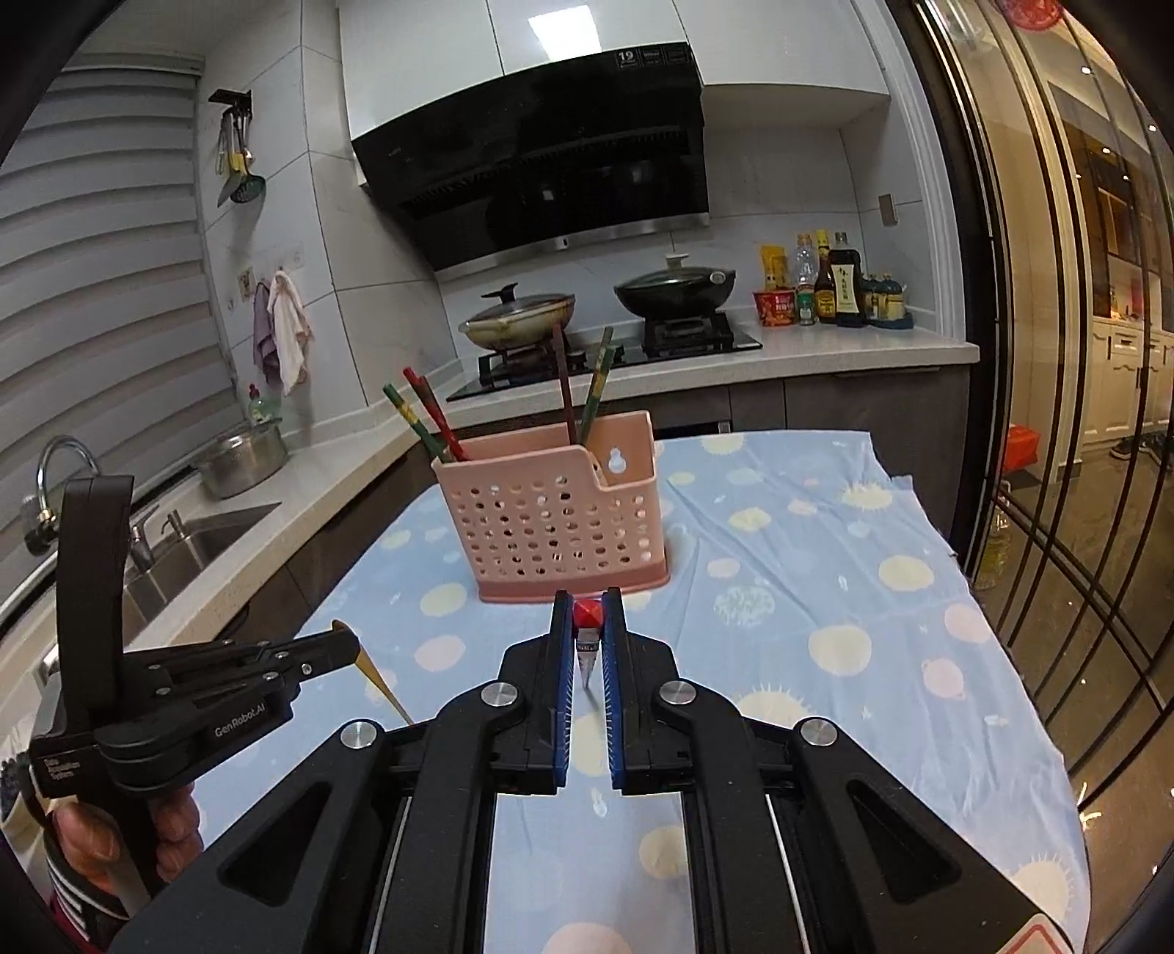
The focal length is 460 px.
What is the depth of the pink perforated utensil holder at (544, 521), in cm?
40.3
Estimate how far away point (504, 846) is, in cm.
20.3
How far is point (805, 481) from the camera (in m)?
0.505
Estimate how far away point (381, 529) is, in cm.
81.2
